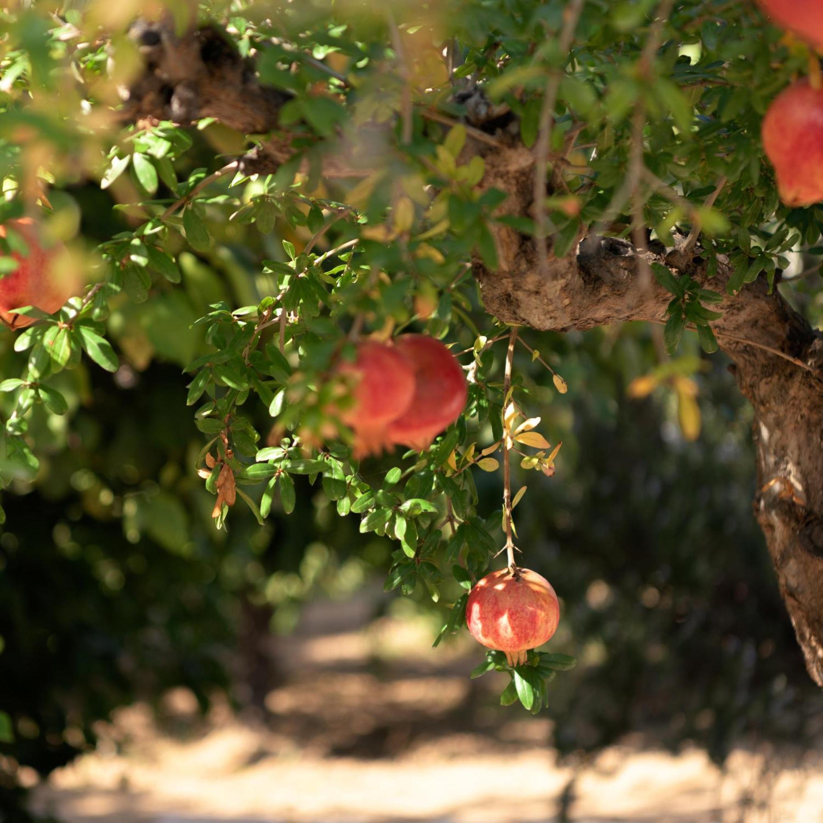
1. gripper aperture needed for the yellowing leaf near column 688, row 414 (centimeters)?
1.6 cm
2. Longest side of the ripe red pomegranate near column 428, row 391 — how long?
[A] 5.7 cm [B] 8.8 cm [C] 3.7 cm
B
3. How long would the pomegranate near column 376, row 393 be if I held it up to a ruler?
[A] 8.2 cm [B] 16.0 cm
A
